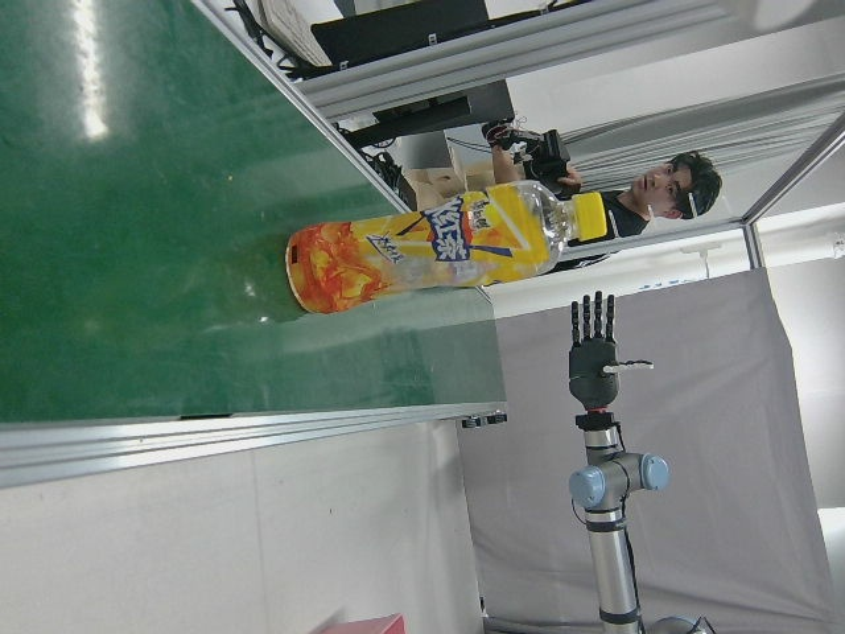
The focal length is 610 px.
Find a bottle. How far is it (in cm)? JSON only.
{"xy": [508, 231], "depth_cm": 39.2}
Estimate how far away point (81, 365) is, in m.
0.231
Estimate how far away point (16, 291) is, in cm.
20.8
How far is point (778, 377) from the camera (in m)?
1.630
